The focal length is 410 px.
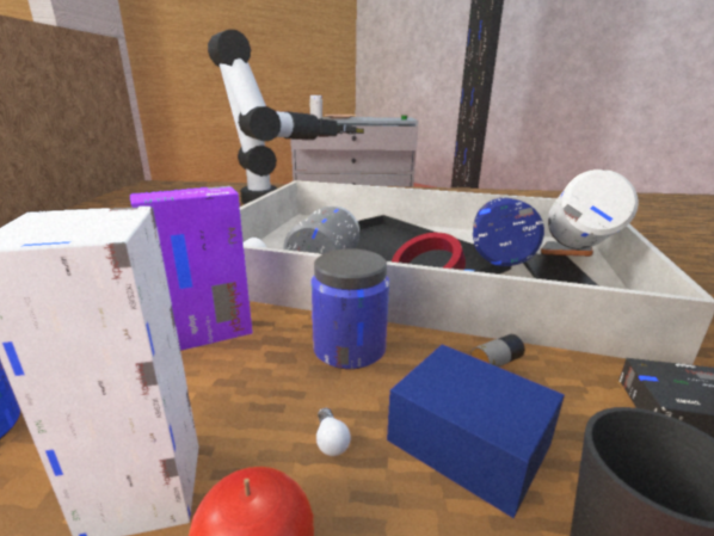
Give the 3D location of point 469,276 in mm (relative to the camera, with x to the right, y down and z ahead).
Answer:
(122, 9, 447)

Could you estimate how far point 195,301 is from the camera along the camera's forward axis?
0.421 metres

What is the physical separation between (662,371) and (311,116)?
0.824 m

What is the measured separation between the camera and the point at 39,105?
85.5cm

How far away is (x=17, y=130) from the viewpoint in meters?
0.803

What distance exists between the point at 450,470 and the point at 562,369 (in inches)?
7.61

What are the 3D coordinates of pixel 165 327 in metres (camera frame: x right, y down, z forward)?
(-0.115, 0.036, 0.244)

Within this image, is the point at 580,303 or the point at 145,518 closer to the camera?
the point at 145,518

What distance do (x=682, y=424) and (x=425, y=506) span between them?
6.23 inches

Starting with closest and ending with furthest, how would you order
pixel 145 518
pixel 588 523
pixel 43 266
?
pixel 43 266 < pixel 588 523 < pixel 145 518

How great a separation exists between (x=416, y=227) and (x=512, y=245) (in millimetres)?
249

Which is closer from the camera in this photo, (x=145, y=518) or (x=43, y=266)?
(x=43, y=266)

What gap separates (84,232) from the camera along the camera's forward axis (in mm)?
196

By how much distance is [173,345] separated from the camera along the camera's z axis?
26.2cm

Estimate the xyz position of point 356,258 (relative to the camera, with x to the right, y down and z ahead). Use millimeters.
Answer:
(-1, -10, 405)

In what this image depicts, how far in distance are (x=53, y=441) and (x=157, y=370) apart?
6.6cm

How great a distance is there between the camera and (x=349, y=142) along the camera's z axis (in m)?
2.175

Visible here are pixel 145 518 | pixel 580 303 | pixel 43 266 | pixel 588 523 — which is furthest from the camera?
pixel 580 303

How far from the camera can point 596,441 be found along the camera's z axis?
229 mm

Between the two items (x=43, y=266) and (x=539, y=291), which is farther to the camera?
(x=539, y=291)

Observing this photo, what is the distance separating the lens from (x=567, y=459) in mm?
314

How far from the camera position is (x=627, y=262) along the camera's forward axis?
0.596m

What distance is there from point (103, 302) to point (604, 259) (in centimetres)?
72.4
